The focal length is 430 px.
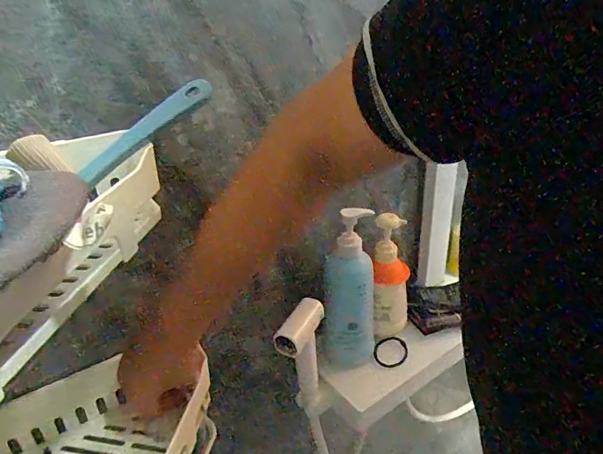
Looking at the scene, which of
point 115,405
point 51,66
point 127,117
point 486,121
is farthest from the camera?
point 115,405

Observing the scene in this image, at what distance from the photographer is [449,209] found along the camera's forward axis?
732mm

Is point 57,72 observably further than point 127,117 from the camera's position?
No

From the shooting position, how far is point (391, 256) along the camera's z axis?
2.050ft

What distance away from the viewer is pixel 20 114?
13.51 inches

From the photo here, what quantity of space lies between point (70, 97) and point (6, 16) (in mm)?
68

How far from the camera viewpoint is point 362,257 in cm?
56.0

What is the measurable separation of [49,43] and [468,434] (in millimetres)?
1465

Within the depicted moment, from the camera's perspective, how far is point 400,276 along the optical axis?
2.084 ft

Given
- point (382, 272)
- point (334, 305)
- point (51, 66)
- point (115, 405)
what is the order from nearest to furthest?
1. point (51, 66)
2. point (115, 405)
3. point (334, 305)
4. point (382, 272)

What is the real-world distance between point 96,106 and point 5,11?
0.088m

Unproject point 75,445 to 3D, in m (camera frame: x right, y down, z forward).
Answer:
(-0.240, 0.232, 0.460)

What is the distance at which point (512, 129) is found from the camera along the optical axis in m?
0.295

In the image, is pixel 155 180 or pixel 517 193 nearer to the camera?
pixel 517 193

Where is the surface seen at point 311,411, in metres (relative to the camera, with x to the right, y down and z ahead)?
(0.014, 0.258, 0.607)

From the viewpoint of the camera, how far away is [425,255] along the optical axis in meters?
0.755

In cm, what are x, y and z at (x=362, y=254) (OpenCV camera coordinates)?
(7.9, 3.6, 55.9)

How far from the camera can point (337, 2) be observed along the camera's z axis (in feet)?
1.701

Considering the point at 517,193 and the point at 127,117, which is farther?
the point at 127,117

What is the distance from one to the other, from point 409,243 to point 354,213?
0.768 feet

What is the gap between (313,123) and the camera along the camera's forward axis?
0.466 meters

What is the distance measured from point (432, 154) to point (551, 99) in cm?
8.0

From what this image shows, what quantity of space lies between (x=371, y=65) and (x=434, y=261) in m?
0.548
